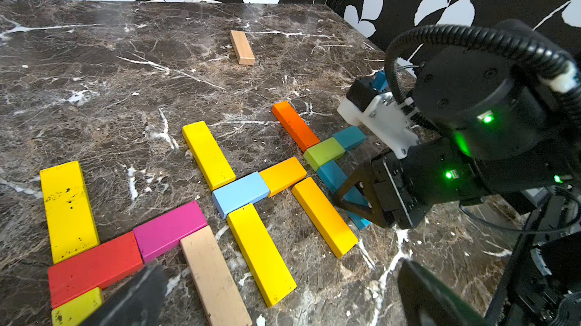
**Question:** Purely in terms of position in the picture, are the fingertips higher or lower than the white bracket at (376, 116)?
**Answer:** lower

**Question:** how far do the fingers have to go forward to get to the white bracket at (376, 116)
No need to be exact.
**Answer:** 7 inches

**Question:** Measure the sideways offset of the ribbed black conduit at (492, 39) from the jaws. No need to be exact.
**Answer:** 4 inches right

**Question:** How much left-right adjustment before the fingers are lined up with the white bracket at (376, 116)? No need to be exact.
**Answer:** 4 inches right

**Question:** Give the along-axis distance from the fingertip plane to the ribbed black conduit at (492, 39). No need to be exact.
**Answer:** 3 inches

